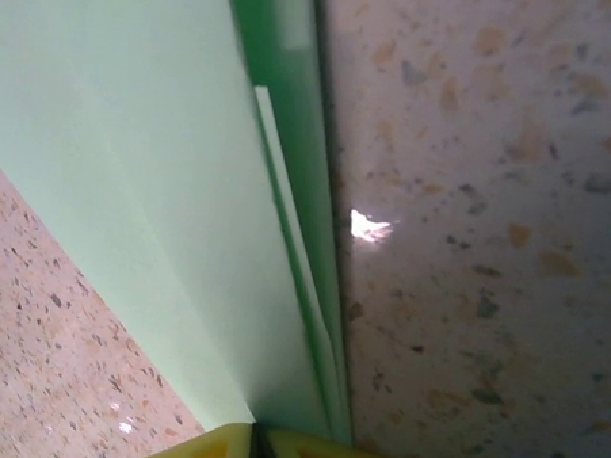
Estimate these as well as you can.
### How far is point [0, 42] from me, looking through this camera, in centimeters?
9.4 cm

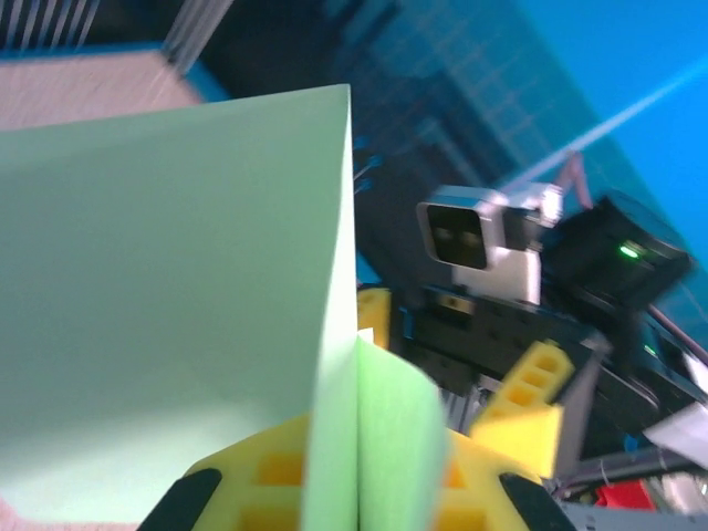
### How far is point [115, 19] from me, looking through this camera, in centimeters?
57.0 cm

